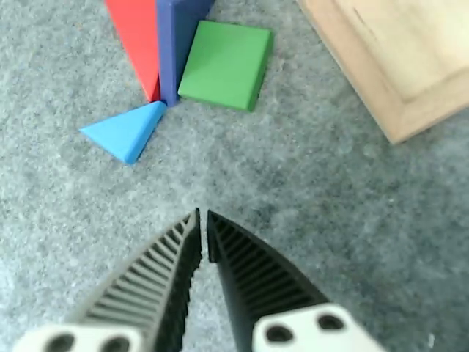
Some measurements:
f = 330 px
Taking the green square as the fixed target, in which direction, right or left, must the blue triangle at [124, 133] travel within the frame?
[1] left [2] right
[2]
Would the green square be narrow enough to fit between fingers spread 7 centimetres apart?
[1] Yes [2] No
[1]
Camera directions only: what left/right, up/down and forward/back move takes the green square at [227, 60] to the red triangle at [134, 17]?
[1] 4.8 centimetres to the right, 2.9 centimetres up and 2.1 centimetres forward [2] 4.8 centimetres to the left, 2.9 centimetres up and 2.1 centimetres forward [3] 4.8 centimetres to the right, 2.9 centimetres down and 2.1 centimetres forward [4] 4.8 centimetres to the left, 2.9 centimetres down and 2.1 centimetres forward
[2]
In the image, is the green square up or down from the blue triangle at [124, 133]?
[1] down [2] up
[2]
